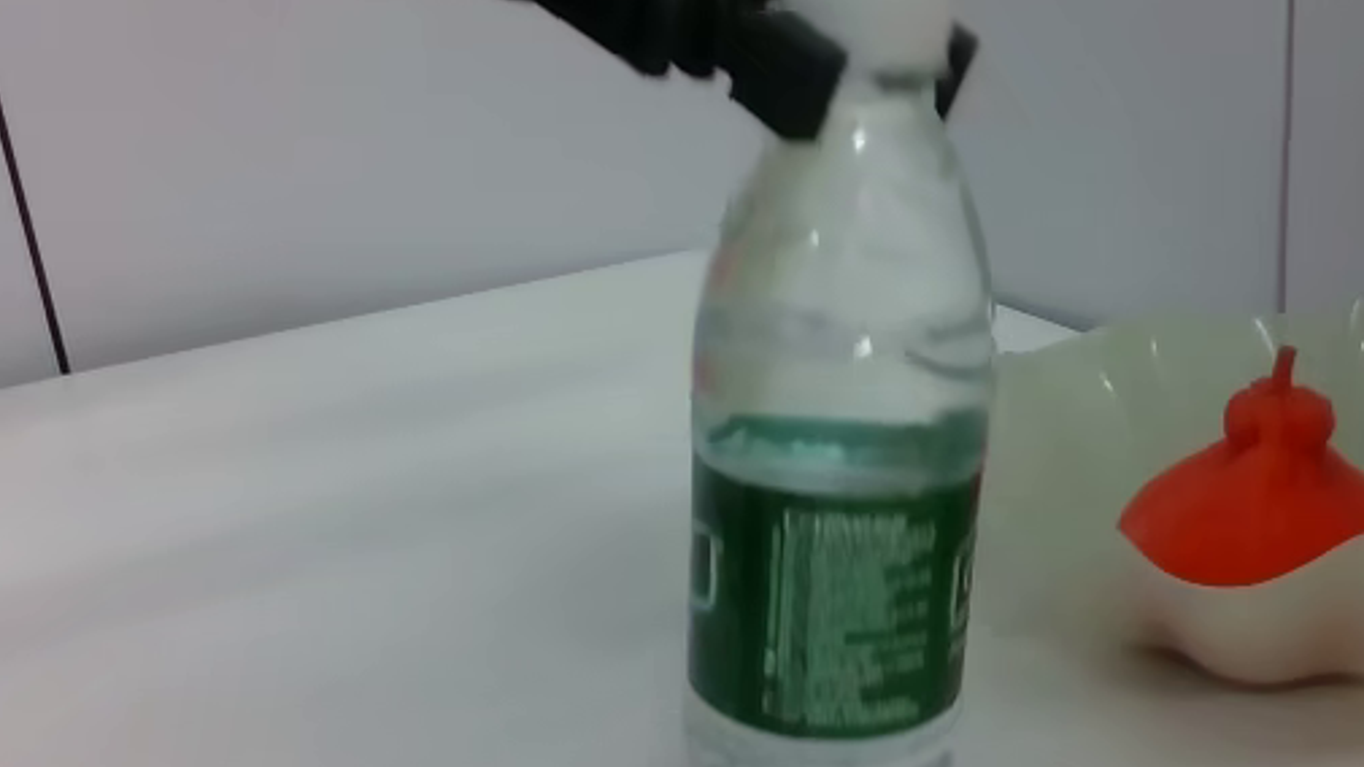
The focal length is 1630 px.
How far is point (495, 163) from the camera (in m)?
0.910
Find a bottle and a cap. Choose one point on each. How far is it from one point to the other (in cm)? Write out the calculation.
Bottle: at (846, 314), depth ≈ 31.4 cm
Cap: at (881, 4), depth ≈ 30.6 cm
Difference across the image ≈ 5.8 cm
Depth difference = 31.4 - 30.6 = 0.8 cm
Straight-line distance = sqrt(difference across the image^2 + depth difference^2) = sqrt(5.8^2 + 0.8^2) = 5.9 cm
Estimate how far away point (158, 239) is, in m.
0.847
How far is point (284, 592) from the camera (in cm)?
55.4
